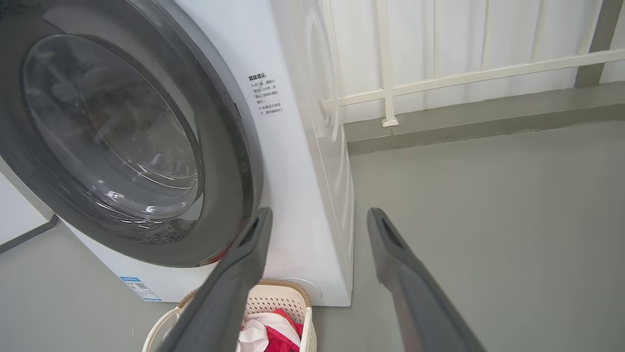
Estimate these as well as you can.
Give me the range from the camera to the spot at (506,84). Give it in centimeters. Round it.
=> Somewhere near 110 cm.
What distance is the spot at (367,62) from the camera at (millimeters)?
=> It's 1108 mm away.
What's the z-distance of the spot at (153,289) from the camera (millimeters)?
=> About 633 mm.
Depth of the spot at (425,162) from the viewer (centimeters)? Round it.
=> Approximately 94 cm.
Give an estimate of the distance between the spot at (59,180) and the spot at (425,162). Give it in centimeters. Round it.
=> ~106 cm
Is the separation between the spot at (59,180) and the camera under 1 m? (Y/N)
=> Y
